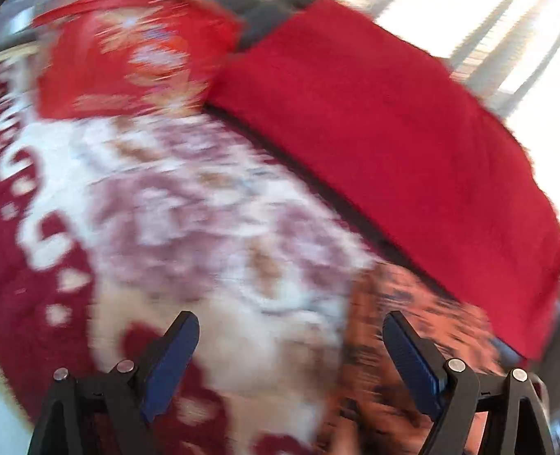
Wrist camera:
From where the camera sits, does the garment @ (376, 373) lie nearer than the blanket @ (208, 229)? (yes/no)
Yes
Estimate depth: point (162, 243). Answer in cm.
17.2 cm
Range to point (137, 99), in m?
0.283 m
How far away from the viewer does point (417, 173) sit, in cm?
46.1 cm
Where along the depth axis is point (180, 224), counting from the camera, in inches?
7.6 in
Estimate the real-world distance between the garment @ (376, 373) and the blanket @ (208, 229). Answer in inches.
7.1 in
